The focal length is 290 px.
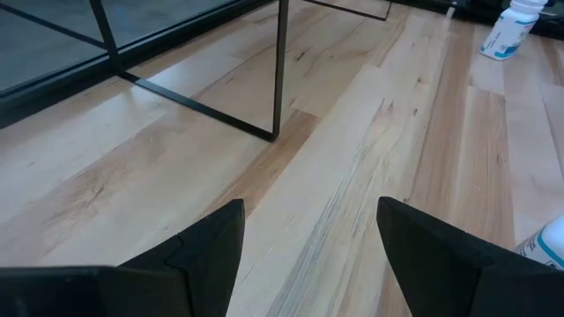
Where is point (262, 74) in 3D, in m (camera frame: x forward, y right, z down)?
(0.346, -0.027, -0.106)

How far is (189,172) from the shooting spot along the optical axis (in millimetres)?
227

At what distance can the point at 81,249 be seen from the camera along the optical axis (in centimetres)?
17.5

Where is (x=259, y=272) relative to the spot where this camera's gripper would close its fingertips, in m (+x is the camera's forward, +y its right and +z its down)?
(0.065, -0.025, 0.049)

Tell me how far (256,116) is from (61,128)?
6.89 inches

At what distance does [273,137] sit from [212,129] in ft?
0.19

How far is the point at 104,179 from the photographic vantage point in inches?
8.45

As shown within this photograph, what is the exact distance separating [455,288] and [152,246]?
0.560 feet

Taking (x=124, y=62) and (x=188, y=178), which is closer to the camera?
(x=188, y=178)

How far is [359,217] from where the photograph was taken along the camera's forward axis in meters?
0.21

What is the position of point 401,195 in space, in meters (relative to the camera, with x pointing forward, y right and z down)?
(0.228, 0.093, 0.027)

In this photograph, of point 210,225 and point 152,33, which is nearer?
point 210,225

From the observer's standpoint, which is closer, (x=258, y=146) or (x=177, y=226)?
(x=177, y=226)

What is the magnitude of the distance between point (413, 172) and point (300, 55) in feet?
0.75

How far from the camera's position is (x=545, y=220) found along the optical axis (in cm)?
22.2

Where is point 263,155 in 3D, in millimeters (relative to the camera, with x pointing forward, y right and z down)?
(248, -19, -6)

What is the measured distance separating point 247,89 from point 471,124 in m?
0.25

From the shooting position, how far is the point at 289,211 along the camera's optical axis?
0.21 meters

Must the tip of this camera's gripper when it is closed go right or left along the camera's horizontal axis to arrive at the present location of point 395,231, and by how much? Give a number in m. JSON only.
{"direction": "right", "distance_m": 0.025}

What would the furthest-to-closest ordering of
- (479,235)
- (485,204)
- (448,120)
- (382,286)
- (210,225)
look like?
1. (448,120)
2. (485,204)
3. (479,235)
4. (382,286)
5. (210,225)

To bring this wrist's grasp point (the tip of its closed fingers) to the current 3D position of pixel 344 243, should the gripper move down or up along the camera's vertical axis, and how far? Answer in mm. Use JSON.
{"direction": "down", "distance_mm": 36}

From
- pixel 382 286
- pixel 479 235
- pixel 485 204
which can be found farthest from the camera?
pixel 485 204

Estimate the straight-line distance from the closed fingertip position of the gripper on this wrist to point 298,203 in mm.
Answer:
105

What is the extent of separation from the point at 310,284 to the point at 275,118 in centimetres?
13.6

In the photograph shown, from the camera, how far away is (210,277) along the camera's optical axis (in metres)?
0.07

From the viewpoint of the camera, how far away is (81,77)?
0.29 meters

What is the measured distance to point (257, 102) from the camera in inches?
11.91
